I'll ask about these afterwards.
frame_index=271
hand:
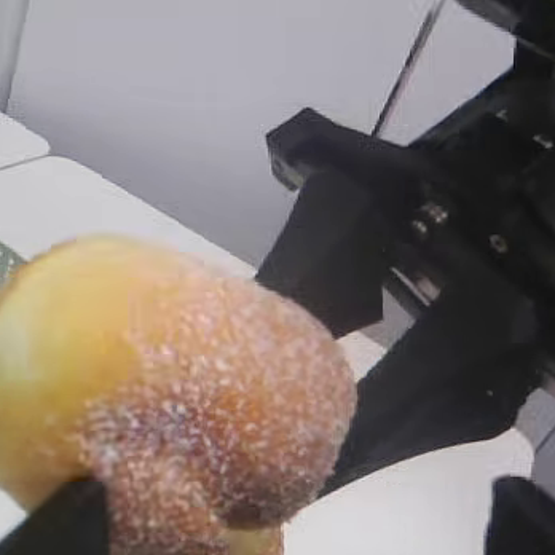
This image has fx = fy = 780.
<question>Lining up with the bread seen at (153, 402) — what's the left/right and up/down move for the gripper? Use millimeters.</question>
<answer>22 left and 19 up</answer>
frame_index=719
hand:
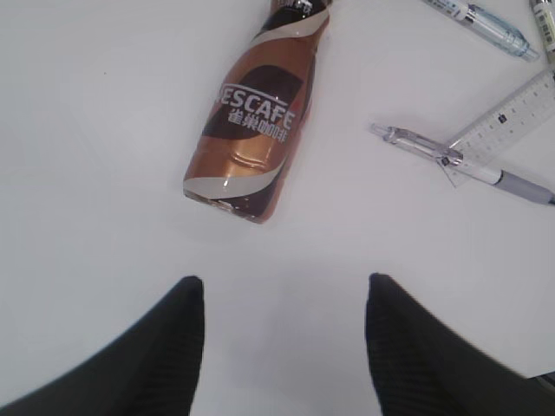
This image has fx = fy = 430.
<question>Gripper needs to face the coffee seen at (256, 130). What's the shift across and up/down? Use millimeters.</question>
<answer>15 left and 21 up</answer>
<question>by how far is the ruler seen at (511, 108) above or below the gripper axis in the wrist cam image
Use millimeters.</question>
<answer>21 up</answer>
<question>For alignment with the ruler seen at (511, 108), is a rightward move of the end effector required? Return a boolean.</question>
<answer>True</answer>
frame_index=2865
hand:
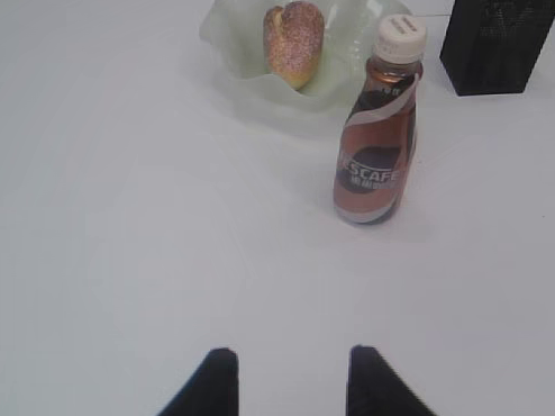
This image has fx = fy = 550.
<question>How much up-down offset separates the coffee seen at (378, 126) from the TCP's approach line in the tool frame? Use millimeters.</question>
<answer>9 up</answer>
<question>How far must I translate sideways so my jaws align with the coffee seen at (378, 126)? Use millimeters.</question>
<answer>63 right</answer>
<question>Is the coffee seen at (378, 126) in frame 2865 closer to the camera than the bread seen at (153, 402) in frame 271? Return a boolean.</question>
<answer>False</answer>
